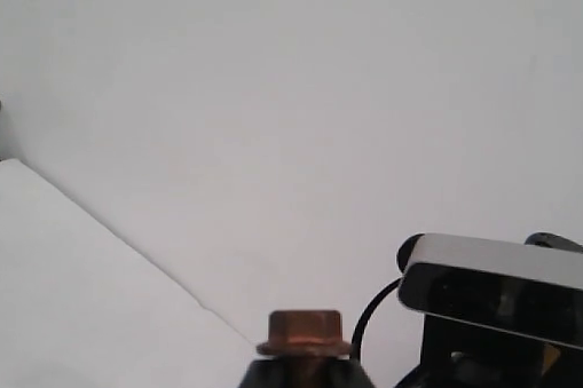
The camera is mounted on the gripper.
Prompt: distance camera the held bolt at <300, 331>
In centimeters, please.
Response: Looks like 11.2 cm.

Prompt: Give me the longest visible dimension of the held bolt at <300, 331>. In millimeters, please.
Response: I make the held bolt at <300, 331> about 15 mm.

